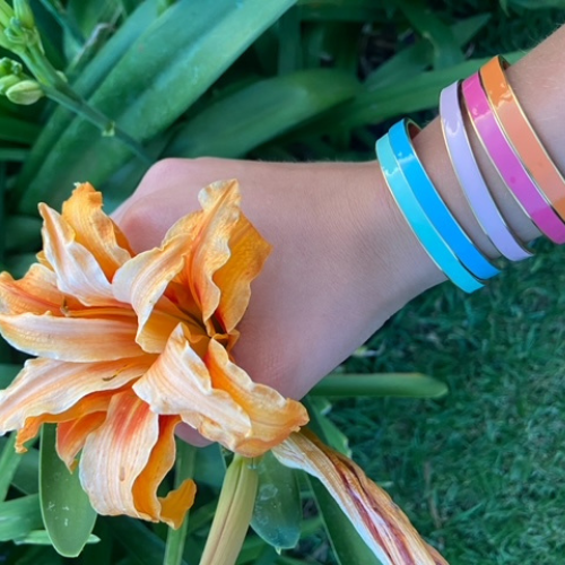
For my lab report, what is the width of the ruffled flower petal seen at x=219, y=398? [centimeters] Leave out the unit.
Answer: 2.2
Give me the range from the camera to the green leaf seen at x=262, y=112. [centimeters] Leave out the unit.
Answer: 50.2
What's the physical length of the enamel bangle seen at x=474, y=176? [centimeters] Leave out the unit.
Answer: 6.1
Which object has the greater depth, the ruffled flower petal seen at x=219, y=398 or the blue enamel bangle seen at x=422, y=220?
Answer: blue enamel bangle
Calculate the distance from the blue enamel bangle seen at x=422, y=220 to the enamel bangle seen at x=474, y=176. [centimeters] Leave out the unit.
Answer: 2.3
